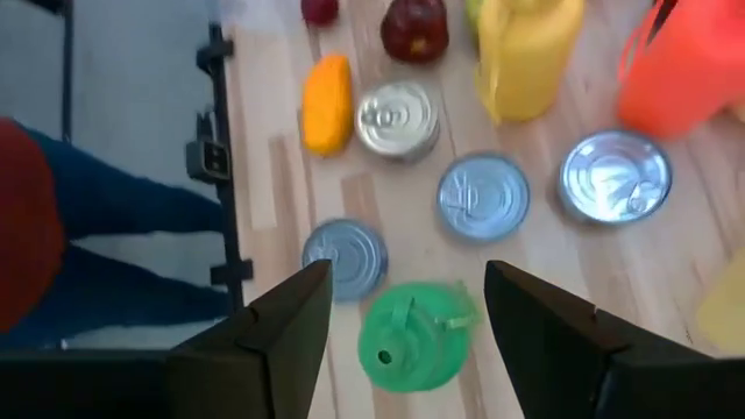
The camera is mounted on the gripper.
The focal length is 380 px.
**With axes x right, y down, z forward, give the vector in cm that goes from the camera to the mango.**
(-4.9, -11.4, 41.1)

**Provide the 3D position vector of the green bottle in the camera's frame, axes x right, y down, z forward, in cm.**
(2.0, 6.6, 20.4)

